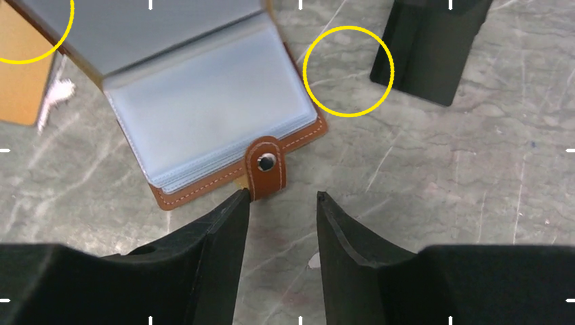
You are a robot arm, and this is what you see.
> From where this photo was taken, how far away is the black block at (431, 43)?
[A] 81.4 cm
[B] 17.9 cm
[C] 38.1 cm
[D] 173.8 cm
B
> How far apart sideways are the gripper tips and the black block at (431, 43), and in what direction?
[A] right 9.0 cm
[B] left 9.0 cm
A
